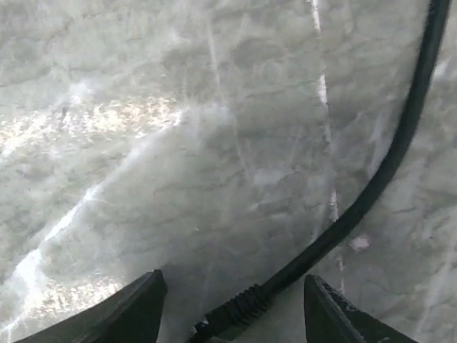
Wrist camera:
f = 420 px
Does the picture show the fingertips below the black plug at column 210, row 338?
No.

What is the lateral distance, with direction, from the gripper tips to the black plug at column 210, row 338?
Approximately 0.008 m left.

